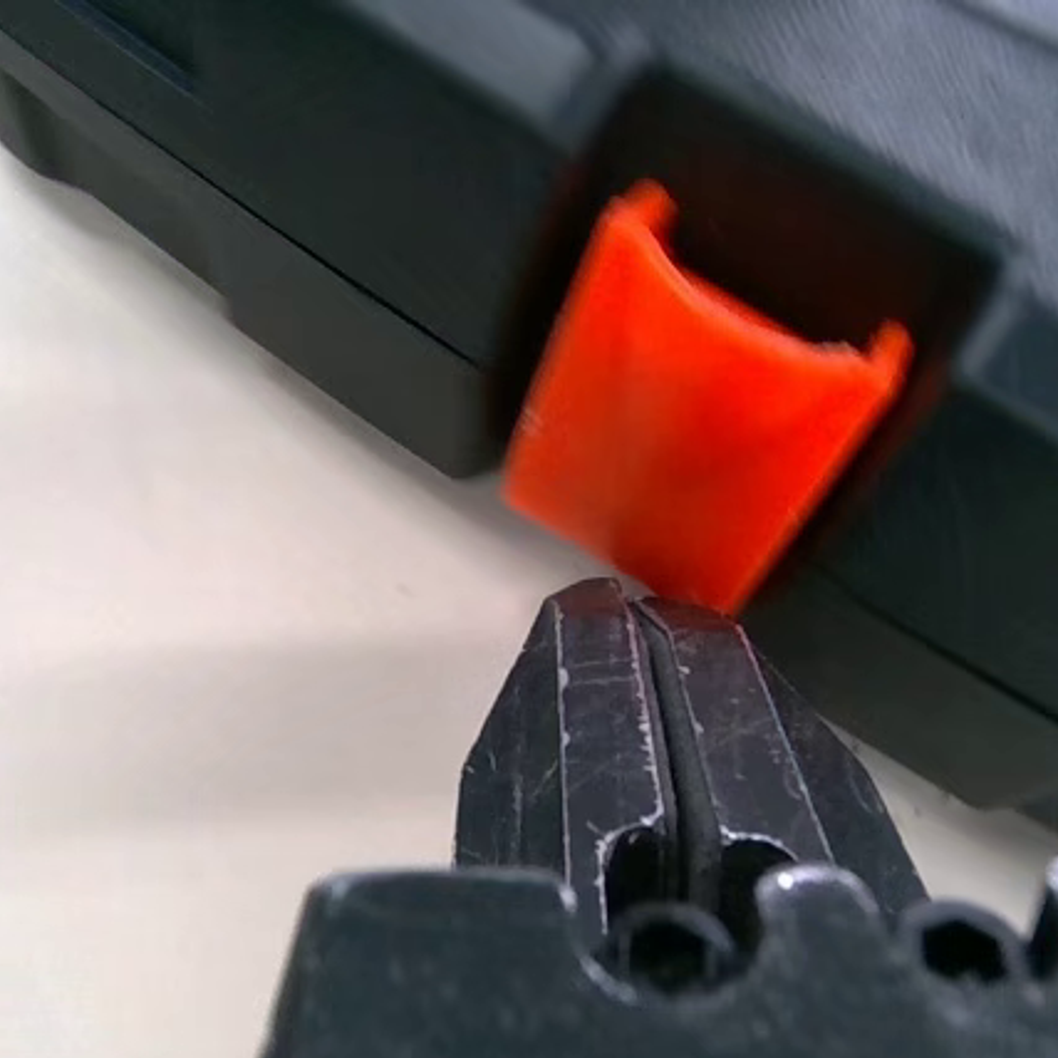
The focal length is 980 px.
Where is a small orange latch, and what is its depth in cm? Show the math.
Pixel: (687, 432)
Endpoints: (556, 330), (826, 487)
Apparent size = sqrt((826 - 556)^2 + (487 - 330)^2) = 312 px
Physical size: about 2.6 cm
Distance from the camera = focal length * physical size / apparent size = 980 * 2.6 / 312 = 8.2 cm
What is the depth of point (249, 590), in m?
0.115
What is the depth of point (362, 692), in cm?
11.2
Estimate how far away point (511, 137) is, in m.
0.077
